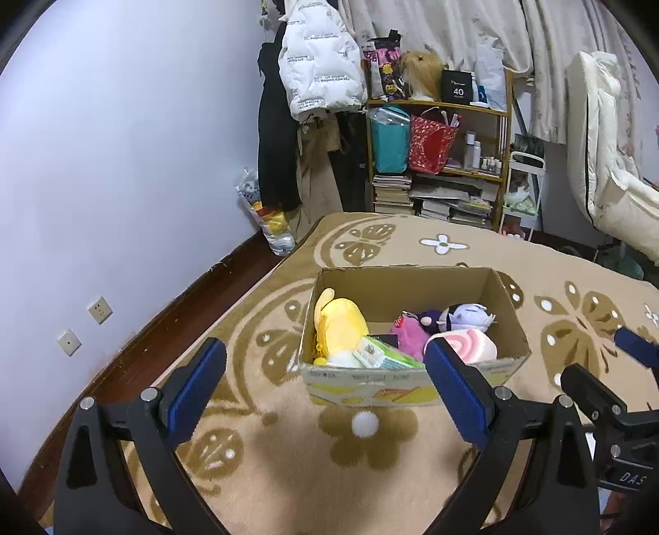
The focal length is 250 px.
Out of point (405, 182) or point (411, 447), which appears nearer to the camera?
point (411, 447)

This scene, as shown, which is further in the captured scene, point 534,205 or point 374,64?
point 534,205

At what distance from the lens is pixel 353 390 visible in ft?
0.788

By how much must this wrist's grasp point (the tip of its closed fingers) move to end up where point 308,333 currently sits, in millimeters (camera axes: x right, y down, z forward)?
(-18, 32, 127)

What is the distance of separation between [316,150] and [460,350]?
3.628 feet

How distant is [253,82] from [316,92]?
1.954ft

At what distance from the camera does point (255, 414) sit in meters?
0.285

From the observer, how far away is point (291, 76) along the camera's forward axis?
0.722 metres

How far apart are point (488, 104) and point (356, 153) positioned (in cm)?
73.7

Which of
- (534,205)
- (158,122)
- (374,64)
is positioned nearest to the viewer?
(158,122)

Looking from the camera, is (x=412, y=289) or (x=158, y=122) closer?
(x=412, y=289)

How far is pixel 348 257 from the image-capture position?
1.806ft

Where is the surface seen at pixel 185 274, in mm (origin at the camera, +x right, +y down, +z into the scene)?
(-662, 25, 1068)

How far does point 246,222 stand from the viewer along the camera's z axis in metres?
1.328

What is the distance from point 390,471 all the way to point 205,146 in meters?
1.256

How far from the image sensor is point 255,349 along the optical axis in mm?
376

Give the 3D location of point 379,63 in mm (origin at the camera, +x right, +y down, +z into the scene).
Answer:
(231, -893, 820)

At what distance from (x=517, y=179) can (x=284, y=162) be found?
1172mm

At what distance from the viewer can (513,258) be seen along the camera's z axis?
47.4 cm

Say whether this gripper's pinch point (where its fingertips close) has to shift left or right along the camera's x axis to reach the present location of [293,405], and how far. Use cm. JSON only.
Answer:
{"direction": "left", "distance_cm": 4.1}

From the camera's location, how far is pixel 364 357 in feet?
0.815

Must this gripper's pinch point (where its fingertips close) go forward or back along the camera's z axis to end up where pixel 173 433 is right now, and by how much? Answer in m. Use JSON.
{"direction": "back", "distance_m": 0.077}

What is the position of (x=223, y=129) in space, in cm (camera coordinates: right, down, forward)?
(-49.4, -66.5, 101.2)

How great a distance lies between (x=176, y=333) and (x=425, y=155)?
1.379 m

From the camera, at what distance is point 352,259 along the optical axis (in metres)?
0.542

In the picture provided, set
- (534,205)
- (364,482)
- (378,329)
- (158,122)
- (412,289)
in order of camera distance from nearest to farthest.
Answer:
1. (364,482)
2. (412,289)
3. (378,329)
4. (158,122)
5. (534,205)

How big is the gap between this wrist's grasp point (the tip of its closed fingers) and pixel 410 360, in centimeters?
14.6
